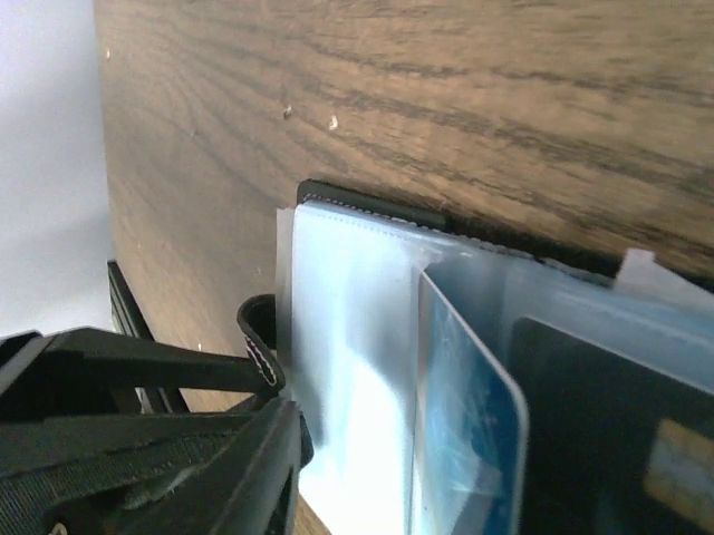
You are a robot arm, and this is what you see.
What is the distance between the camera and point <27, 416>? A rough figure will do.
12 cm

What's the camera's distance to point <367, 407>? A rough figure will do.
11 cm

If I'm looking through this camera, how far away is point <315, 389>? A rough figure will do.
13 cm

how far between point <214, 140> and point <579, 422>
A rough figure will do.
17 cm

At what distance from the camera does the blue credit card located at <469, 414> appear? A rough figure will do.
7 cm

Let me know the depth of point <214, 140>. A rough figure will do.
19 cm

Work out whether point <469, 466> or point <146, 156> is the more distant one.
point <146, 156>

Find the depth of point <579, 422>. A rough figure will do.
7 cm

